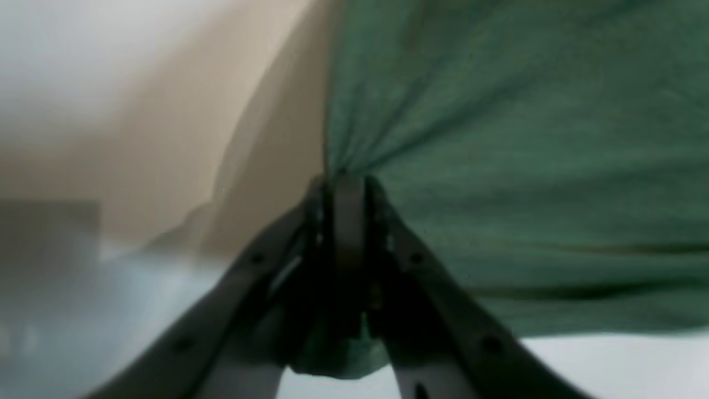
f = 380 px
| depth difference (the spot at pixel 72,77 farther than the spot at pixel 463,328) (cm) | 9.3 |
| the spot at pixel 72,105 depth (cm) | 16.1 |
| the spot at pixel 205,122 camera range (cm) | 17.5 |
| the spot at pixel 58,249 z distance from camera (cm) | 16.9 |
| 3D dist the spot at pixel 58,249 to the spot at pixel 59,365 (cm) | 6.0 |
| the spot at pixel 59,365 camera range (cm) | 17.7 |
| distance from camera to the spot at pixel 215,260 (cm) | 18.6 |
